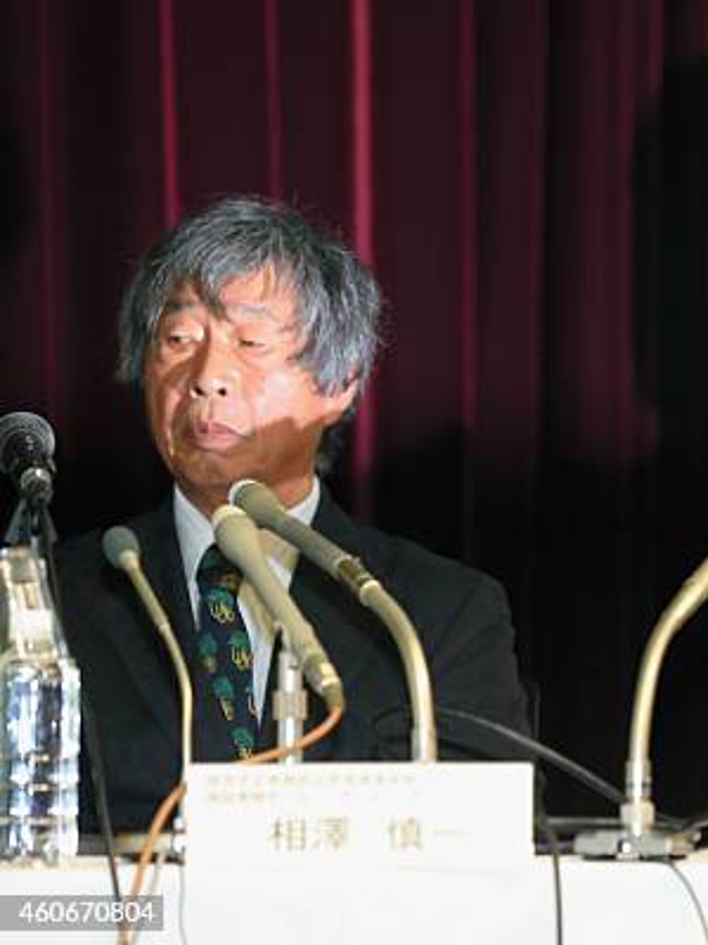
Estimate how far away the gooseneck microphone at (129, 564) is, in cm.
461.9
